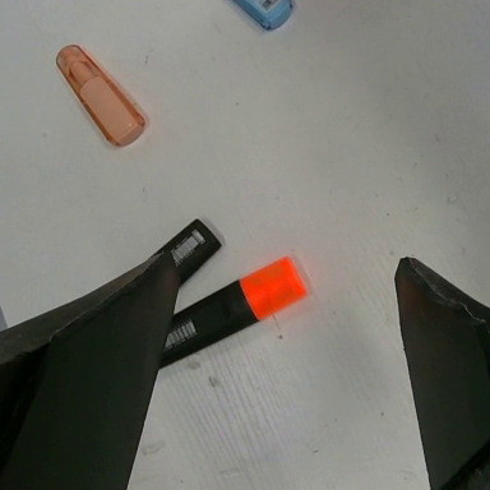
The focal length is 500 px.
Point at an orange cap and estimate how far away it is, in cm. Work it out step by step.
Location: (276, 286)
Edges: (248, 300), (298, 275)
Size in the image = √((298 − 248)² + (300 − 275)²) = 56 px
True size ≈ 3.2 cm
Depth = focal length × true size ÷ size in the image = 500 × 3.2 ÷ 56 = 28.6 cm
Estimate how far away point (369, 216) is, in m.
0.308
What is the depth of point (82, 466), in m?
0.090
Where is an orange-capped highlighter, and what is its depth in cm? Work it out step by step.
Location: (111, 110)
Edges: (83, 104), (115, 81)
Size in the image = √((115 − 83)² + (104 − 81)²) = 39 px
True size ≈ 2.6 cm
Depth = focal length × true size ÷ size in the image = 500 × 2.6 ÷ 39 = 33.3 cm
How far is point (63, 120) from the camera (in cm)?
34.3
